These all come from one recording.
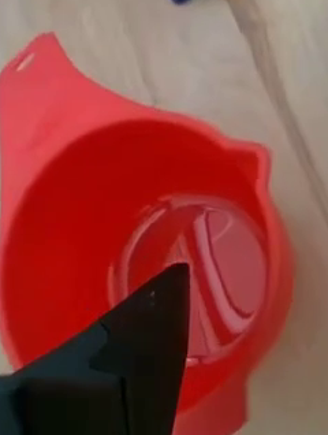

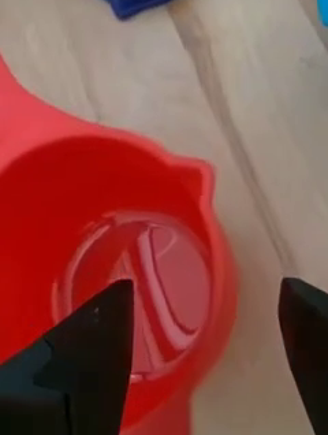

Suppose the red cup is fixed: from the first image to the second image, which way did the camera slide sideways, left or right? right
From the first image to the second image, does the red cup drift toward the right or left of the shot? left
